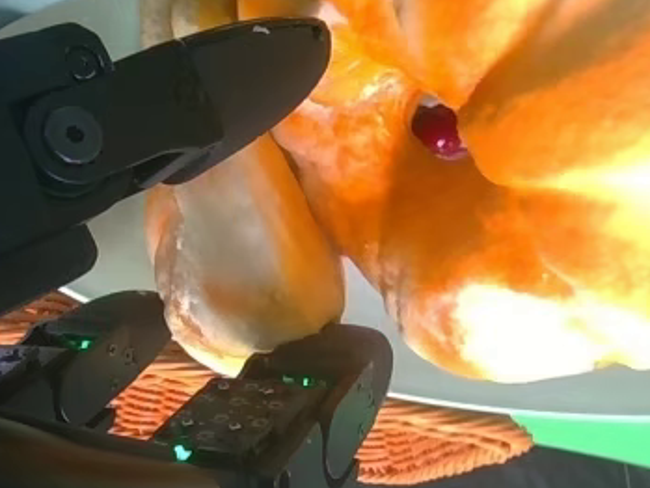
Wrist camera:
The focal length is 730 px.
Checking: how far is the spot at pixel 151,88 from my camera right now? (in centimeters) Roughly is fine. 9cm or so.
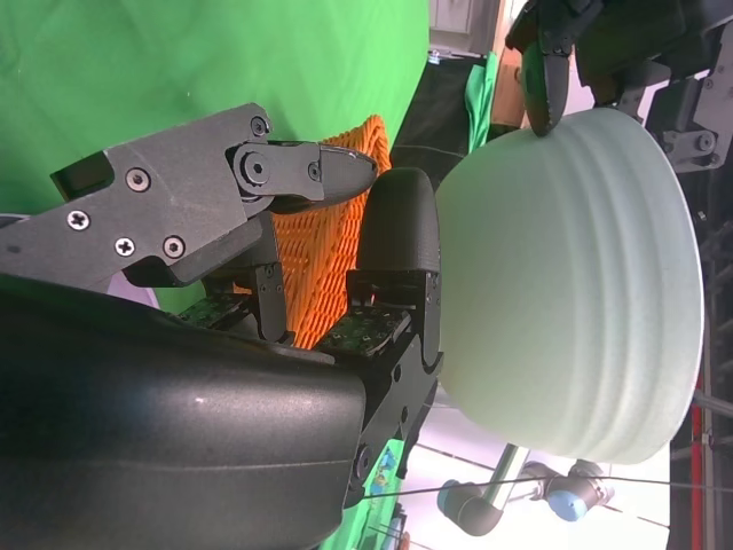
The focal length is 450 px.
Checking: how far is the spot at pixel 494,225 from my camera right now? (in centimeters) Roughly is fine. 23cm or so.
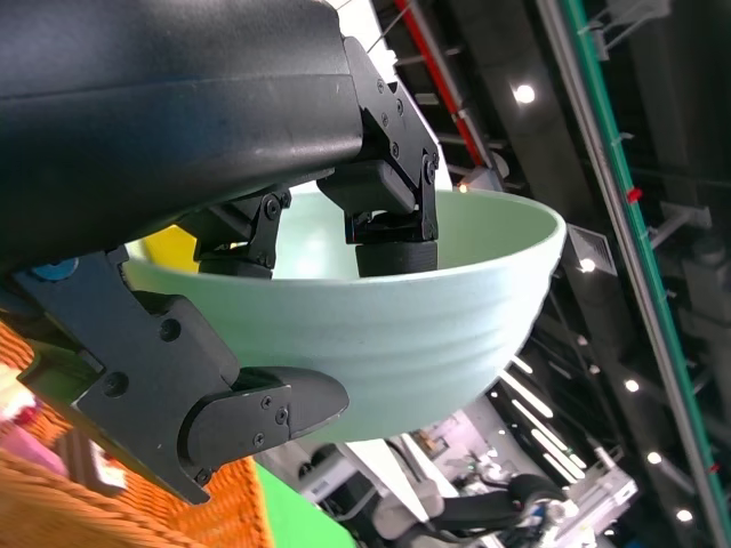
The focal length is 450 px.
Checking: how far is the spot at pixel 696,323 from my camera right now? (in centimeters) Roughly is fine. 379cm or so.
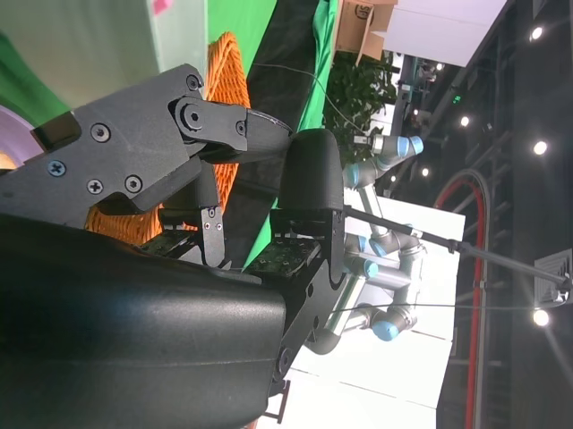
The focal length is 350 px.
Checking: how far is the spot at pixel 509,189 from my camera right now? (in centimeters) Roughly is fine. 373cm or so.
